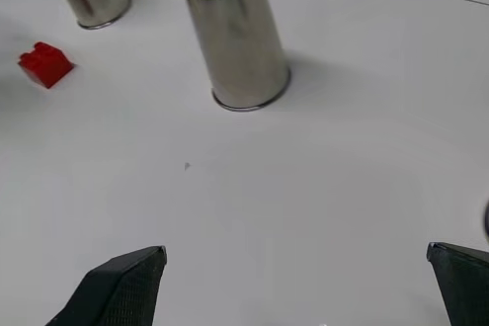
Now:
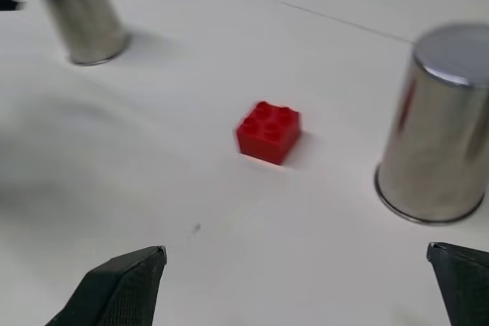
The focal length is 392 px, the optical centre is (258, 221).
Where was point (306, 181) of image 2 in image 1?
[287, 123]
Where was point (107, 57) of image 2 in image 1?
[110, 19]
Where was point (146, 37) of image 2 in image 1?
out of view
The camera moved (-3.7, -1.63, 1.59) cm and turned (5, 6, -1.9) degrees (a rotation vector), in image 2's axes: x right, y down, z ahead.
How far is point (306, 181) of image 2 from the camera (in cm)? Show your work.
In image 1: (287, 123)
Lens distortion: small
Corrected for the turn = (287, 123) rotated by (-5, -6, 1.9) degrees = (248, 159)
Parallax in x = 248 − 306 = -58 px
Pixels from centre = 248 − 258 = -10 px
Depth = (focal length × move right − pixels from centre × move ahead) ÷ parallax = (392 × (-3.7) − (-10) × 1.59) ÷ (-58) = (-1450.4 − (-15.9)) ÷ (-58) = -1434.5 ÷ (-58) = 24.7 cm
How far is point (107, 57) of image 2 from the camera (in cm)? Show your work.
In image 1: (110, 19)
Lens distortion: small
Corrected for the turn = (110, 19) rotated by (-5, -6, 1.9) degrees = (75, 47)
Parallax in x = 75 − 107 = -32 px
Pixels from centre = 75 − 258 = -183 px
Depth = (focal length × move right − pixels from centre × move ahead) ÷ parallax = (392 × (-3.7) − (-183) × 1.59) ÷ (-32) = (-1450.4 − (-290.97)) ÷ (-32) = -1159.43 ÷ (-32) = 36.2 cm
